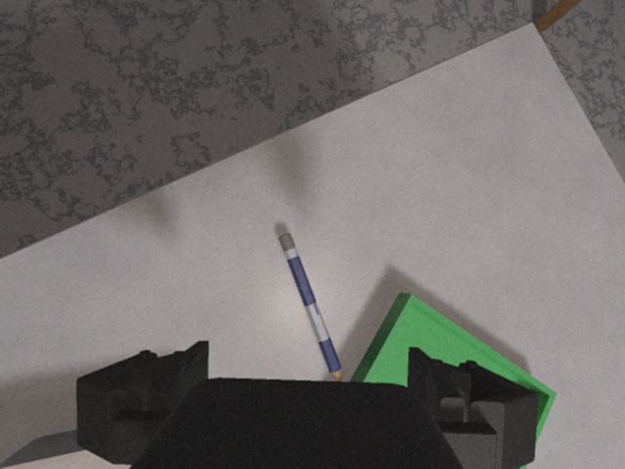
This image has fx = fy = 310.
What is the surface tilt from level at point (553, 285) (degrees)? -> 0°
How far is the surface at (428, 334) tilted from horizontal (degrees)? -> 0°
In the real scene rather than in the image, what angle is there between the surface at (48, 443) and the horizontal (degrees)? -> 90°
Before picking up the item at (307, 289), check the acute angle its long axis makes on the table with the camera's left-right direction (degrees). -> 69°
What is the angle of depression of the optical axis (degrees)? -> 78°
